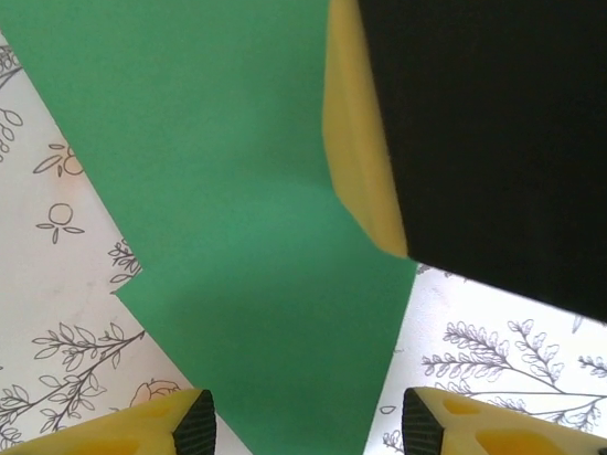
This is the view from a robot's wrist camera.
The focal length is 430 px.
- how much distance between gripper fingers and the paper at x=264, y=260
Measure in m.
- 0.038 meters
